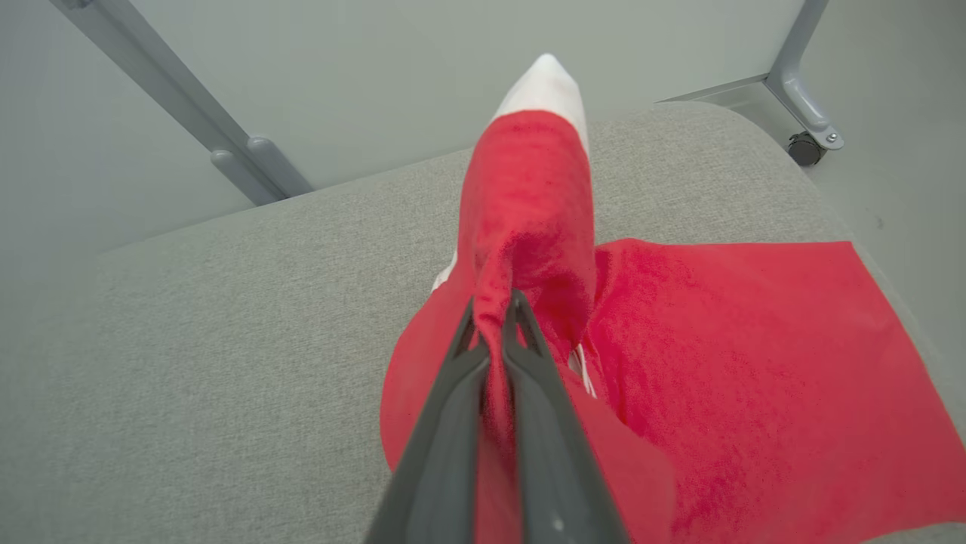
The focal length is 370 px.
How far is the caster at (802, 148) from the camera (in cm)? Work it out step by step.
Actual span ~ 7.1 cm
Edges: (791, 136), (817, 163)
Span in the image = sqrt((817 - 791)**2 + (163 - 136)**2) = 37 px
Depth = focal length * actual span / span in the image = 370 * 7.1 / 37 = 71.0 cm
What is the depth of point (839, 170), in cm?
69.0
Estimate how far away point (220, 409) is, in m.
0.239
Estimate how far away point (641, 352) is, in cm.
19.1
